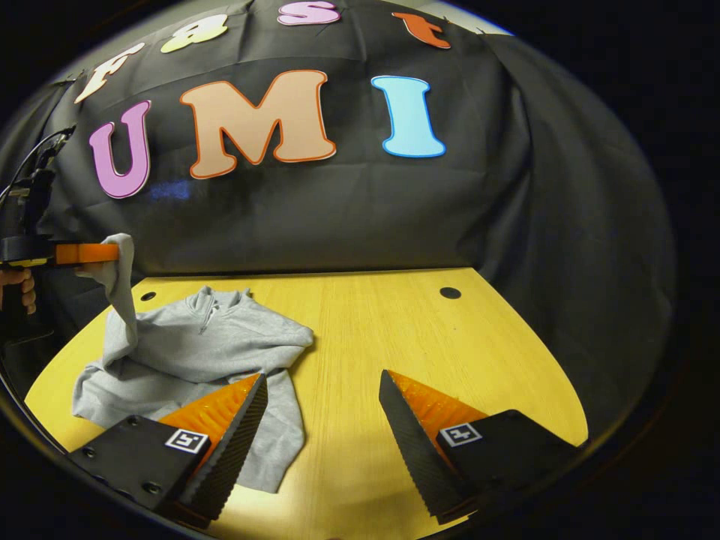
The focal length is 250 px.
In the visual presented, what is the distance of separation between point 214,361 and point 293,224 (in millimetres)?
407

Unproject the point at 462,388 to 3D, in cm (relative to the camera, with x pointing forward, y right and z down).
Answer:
(28.8, 15.6, 18.8)

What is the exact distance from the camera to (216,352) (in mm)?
319

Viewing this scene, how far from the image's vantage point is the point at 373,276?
62.4cm

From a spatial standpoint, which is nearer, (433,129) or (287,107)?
(287,107)

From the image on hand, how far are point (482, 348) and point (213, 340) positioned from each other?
1.553ft

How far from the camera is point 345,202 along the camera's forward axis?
56.9 centimetres

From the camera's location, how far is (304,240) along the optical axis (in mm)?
600

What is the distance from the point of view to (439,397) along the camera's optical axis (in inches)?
4.23

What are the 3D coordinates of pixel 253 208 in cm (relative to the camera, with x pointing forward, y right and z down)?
(54.2, -26.1, -17.7)

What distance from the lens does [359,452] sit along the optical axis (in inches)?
7.82

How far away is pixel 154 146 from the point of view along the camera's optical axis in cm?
37.5

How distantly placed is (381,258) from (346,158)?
11.97 inches

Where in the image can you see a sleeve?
(118, 288)

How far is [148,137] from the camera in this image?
349mm

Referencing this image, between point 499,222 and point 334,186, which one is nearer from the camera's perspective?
point 334,186

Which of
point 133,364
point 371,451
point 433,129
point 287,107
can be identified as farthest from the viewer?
point 433,129

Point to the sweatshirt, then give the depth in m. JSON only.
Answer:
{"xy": [198, 359], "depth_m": 0.297}

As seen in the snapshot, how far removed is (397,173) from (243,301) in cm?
49.7
